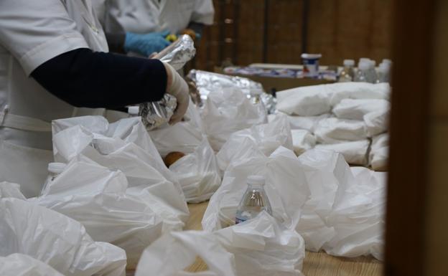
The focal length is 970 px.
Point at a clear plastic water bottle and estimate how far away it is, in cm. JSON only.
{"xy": [253, 200], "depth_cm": 192.1}
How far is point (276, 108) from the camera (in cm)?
300.0
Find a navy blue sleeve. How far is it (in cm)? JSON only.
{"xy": [103, 79], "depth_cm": 221.9}
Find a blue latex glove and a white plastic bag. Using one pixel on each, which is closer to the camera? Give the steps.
Blue latex glove: pixel (146, 42), depth ≈ 333.2 cm
White plastic bag: pixel (121, 155), depth ≈ 201.7 cm
Depths: 201.7 < 333.2
Closer to the camera: white plastic bag
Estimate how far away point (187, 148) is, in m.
2.473
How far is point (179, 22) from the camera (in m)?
3.696
